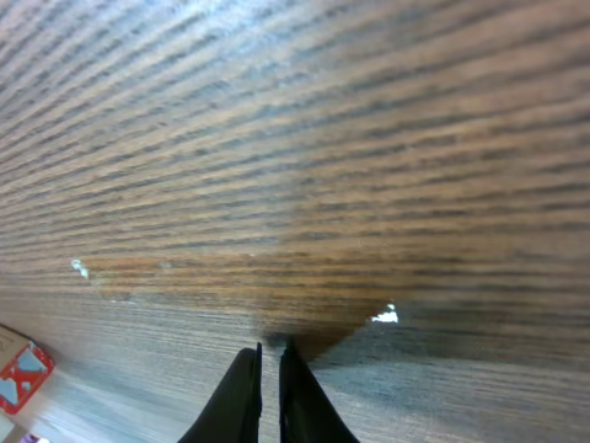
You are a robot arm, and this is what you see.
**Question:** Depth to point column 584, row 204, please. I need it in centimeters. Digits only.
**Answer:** 4.6

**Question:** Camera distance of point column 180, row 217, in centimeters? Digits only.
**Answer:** 7.6

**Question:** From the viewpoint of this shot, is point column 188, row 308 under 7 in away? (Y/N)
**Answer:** Y.

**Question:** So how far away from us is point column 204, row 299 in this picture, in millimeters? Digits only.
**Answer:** 94

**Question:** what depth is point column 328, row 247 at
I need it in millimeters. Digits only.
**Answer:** 66

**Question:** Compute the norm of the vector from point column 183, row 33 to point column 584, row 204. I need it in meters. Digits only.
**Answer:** 0.051

